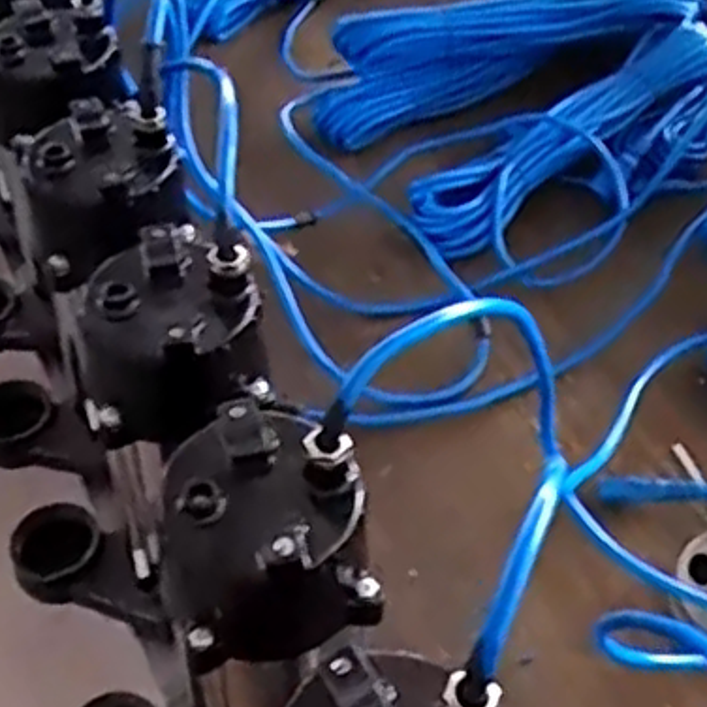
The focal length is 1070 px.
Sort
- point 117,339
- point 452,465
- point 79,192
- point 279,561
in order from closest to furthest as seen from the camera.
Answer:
point 279,561
point 117,339
point 79,192
point 452,465

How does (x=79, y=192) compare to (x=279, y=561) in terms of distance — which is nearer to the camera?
(x=279, y=561)

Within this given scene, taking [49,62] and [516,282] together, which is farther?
[516,282]

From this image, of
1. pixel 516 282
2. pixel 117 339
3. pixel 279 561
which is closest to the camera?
pixel 279 561

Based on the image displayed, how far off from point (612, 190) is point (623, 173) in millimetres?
31

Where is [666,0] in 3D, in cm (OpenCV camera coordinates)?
(30.7, -34.6, 104.7)

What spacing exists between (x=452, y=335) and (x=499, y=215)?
132 mm

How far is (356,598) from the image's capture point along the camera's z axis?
469 millimetres

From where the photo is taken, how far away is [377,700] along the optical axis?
0.381 m

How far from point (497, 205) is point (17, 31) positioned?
0.409m

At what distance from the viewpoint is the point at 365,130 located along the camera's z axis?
1013mm

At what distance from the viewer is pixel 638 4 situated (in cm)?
104.9

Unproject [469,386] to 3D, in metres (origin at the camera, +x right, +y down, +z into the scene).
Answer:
(0.087, 0.025, 0.813)

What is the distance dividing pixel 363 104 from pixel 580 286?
0.284m

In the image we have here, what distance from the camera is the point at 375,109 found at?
1016mm

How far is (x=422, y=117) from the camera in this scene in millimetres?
1027

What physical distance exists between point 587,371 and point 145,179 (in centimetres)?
39.7

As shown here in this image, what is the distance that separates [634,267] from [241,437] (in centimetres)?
50.7

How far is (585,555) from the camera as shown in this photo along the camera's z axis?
2.183 ft

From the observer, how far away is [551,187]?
3.291ft

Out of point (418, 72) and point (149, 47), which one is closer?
point (149, 47)

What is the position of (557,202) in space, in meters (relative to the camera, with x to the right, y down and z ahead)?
(0.191, -0.142, 1.001)

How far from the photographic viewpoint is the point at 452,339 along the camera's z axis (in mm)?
842
